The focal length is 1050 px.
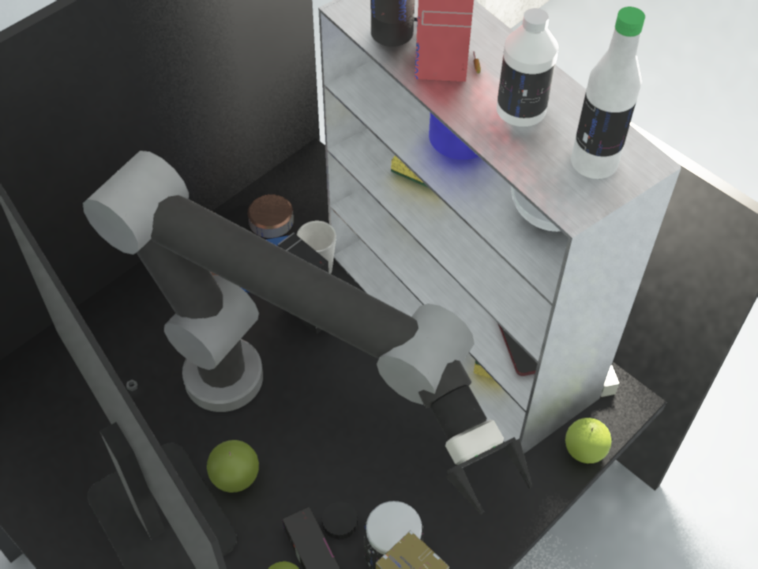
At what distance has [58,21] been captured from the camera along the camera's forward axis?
1.48 m

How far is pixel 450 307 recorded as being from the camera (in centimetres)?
171.2

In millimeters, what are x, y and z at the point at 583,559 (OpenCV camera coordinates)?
(441, 593, 2260)

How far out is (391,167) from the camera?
1685 millimetres

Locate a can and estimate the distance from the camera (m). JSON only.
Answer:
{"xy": [270, 216], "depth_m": 1.971}

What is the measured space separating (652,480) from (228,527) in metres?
1.10

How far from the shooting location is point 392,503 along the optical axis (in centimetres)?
155.5

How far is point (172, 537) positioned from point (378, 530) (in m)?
0.34

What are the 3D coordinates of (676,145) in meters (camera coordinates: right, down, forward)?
(0.847, -0.397, 2.981)

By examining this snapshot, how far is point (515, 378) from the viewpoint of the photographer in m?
1.63

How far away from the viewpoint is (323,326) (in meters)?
1.53

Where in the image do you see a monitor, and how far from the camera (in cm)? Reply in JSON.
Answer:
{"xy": [133, 452], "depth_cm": 141.0}

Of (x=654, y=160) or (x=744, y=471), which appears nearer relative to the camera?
(x=654, y=160)

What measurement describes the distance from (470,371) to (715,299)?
1.456 ft

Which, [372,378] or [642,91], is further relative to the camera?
[642,91]

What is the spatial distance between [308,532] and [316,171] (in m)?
0.77

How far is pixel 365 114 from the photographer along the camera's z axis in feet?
5.14

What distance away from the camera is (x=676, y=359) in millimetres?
2006

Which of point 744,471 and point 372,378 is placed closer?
point 372,378
